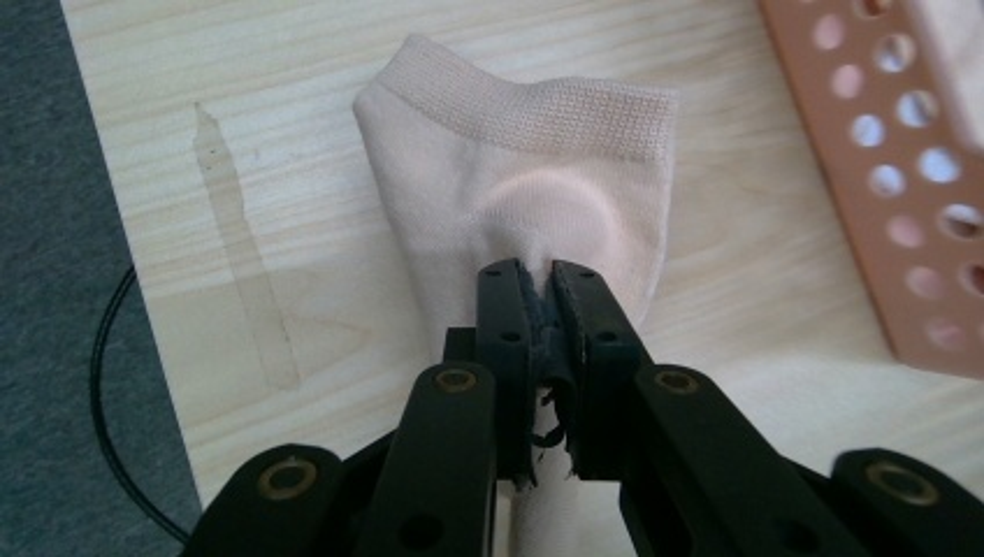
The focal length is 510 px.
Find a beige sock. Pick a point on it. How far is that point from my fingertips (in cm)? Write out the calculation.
Where the fingertips would meet: at (534, 312), depth ≈ 11.4 cm
Beige sock: at (523, 168), depth ≈ 13.6 cm
Forward = object depth − fingertip depth = 13.6 − 11.4 = 2.2 cm
Right of the fingertips ≈ -0.1 cm
Down from the fingertips ≈ -3.7 cm
Total distance = √(forward² + right² + down²) = √(2.2² + (-0.1)² + (-3.7)²) = 4.3 cm
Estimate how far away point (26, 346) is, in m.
0.75
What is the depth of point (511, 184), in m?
0.14
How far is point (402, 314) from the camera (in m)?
0.15
